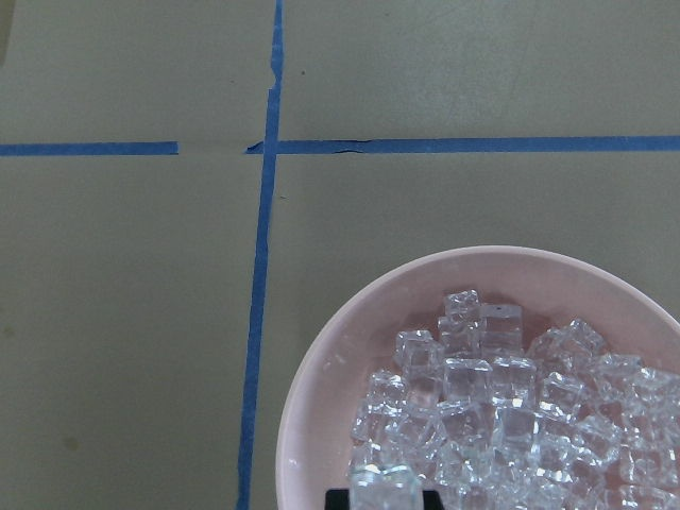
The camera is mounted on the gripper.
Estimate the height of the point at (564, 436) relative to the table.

0.050m

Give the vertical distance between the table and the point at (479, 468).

0.051m

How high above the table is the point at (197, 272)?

0.000m

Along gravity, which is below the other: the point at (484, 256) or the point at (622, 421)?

The point at (622, 421)

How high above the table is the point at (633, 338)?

0.076m

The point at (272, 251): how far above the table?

0.000m

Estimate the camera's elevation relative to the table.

0.334m

